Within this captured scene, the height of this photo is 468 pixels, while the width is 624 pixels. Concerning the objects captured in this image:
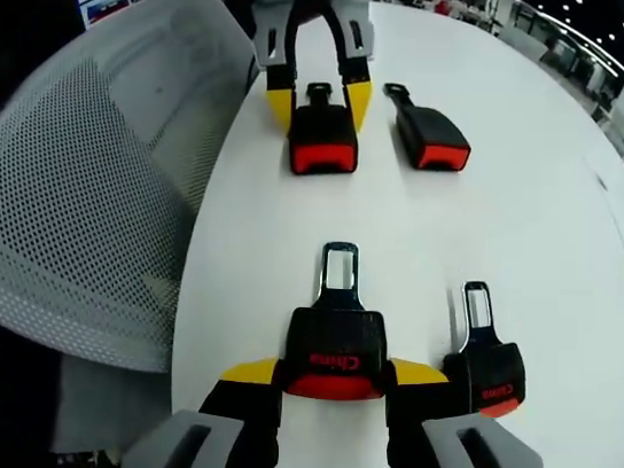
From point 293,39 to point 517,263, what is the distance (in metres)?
0.267

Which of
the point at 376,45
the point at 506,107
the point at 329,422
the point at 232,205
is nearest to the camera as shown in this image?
the point at 329,422

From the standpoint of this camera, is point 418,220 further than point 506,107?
No

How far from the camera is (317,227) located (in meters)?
0.168

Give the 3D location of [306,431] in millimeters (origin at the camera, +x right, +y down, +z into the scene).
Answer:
(-4, 111, 105)

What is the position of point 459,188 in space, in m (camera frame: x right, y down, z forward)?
(0.127, -0.041, 0.181)

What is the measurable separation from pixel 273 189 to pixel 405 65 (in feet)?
1.078

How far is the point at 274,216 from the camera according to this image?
0.570ft

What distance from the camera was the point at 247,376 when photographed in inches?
3.25

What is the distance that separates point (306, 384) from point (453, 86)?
41.8 centimetres

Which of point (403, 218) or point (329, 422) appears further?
point (403, 218)

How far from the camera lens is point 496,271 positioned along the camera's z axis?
144 millimetres

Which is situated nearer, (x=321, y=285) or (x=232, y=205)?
(x=321, y=285)

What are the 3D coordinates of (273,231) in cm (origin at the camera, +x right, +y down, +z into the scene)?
(-2.7, -0.2, 16.8)

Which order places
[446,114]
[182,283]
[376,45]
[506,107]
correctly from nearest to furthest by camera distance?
[182,283] → [446,114] → [506,107] → [376,45]

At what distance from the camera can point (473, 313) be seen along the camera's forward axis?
12.8 centimetres

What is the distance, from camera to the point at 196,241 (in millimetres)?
167

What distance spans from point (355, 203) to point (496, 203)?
0.134 m

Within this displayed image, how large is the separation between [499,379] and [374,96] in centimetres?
29.5

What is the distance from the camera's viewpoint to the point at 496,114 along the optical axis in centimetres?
25.2

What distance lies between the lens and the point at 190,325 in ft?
0.450

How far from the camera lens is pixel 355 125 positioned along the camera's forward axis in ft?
0.612

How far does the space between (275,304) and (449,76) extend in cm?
43.4
